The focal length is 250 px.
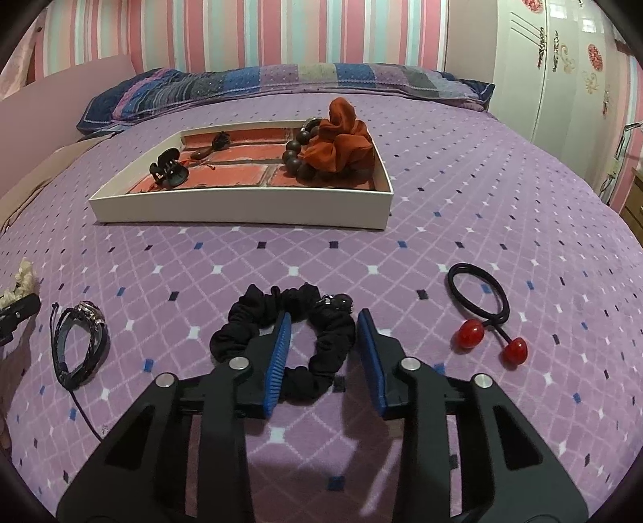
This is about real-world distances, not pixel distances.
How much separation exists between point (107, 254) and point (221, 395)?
0.712ft

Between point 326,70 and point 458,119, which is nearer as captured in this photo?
point 458,119

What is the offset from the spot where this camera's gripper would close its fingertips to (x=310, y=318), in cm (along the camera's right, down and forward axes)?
(-0.7, -0.2, 0.4)

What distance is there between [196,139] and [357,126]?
29.8 centimetres

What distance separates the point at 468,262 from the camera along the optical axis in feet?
0.562

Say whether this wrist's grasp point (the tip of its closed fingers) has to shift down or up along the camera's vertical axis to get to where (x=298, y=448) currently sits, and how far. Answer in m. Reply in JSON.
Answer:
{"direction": "down", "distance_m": 0.048}

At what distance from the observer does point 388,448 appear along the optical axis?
84 mm

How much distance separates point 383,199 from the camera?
18.5 cm

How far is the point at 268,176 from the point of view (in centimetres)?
27.3

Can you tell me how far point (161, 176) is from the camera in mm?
258

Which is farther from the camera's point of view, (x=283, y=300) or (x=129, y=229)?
(x=129, y=229)

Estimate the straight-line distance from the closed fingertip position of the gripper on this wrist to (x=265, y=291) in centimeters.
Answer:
4.4

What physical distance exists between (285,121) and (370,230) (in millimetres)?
274

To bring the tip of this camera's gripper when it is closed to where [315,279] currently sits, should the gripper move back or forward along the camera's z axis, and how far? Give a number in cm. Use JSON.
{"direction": "forward", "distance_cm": 3.0}

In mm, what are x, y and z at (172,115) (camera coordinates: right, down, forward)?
(-631, -596, 792)

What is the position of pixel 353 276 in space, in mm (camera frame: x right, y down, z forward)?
(22, 13, 161)

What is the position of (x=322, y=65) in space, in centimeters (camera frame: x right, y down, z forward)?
(0.8, -84.2, 86.4)

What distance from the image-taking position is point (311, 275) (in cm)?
16.2

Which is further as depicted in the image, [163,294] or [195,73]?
[195,73]

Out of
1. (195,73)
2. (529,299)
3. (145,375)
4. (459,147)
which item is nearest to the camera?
(145,375)

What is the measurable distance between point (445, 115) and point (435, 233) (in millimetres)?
712

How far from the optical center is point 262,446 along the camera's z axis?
3.34 inches

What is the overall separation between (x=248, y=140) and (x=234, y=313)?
350 mm

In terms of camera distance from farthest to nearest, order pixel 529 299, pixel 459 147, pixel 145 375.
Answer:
1. pixel 459 147
2. pixel 529 299
3. pixel 145 375

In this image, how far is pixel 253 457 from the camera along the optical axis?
0.081m

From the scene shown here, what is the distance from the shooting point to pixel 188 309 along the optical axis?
0.137 metres

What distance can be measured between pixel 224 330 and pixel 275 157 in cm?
27.2
